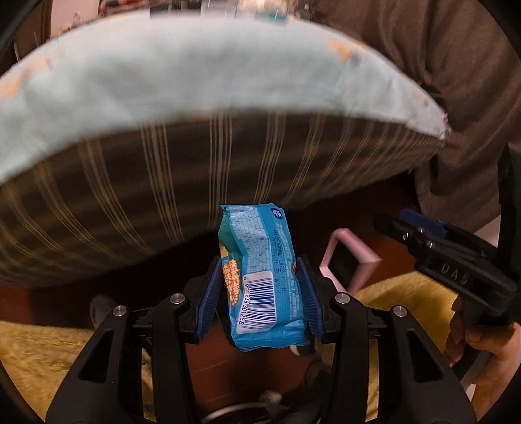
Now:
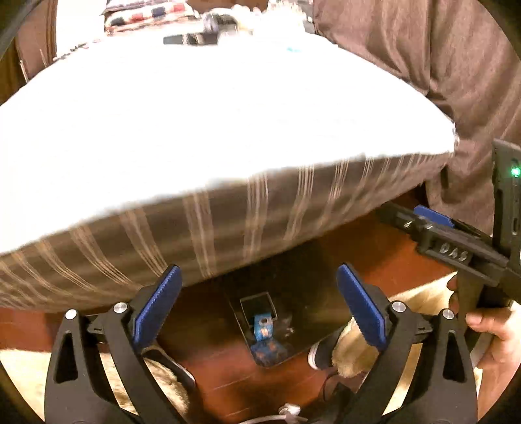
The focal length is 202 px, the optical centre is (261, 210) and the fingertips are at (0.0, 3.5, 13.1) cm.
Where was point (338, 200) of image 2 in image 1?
[315, 160]
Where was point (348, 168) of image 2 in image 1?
[325, 122]
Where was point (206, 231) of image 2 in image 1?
[166, 175]
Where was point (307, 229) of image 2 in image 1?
[281, 189]
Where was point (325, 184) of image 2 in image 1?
[298, 135]
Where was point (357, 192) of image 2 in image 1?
[337, 155]
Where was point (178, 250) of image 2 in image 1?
[137, 199]
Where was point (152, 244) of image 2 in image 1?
[110, 189]
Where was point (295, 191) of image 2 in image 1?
[263, 138]
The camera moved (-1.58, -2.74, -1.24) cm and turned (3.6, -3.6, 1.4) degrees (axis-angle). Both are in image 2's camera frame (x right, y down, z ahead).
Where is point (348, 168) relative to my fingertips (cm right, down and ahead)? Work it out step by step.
Match in image 1: (325, 122)
Lens distortion: too large to triangulate
Depth ~ 15.9 cm
Right of the camera ~ 7.5 cm
Down from the camera ~ -3.6 cm
Offset = (right, down, depth) - fingertips = (7.5, -3.6, 15.9) - (0.0, 3.5, 13.1) = (7.5, -7.1, 2.8) cm
Between the fingers? no
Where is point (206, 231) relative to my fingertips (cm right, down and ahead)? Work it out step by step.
Match in image 1: (166, 175)
Lens distortion: too large to triangulate
Depth ~ 13.1 cm
Right of the camera = (x - centre x) * depth / focal length = (206 - 261) * 13.1 / 202 = -3.6 cm
Down from the camera = (y - centre y) * depth / focal length = (231 - 210) * 13.1 / 202 = 1.4 cm
Offset = (right, down, depth) - fingertips = (-3.6, 1.4, 13.1) - (0.0, 3.5, 13.1) = (-3.6, -2.1, 0.0) cm
Between the fingers? no
